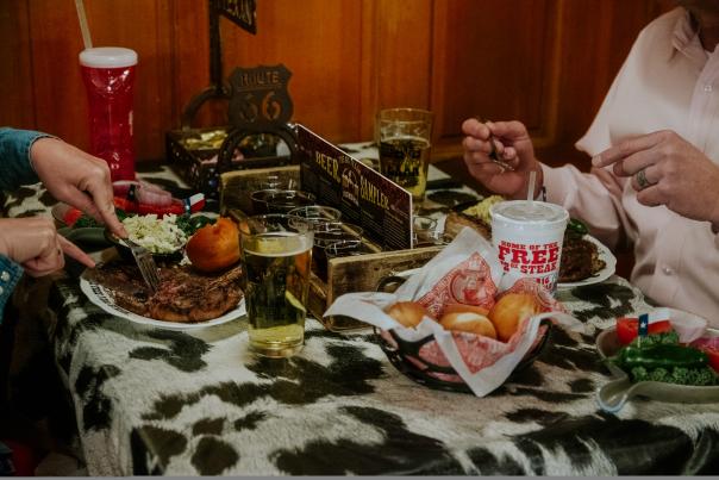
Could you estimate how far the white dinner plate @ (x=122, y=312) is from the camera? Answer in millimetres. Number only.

1832

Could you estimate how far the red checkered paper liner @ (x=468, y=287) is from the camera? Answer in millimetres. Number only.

1747

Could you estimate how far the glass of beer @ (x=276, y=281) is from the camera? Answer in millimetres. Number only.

1740

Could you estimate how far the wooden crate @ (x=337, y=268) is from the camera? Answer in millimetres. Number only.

1811

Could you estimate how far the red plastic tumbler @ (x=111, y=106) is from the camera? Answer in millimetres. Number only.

2350

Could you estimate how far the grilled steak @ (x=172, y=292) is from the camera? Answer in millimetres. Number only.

1848

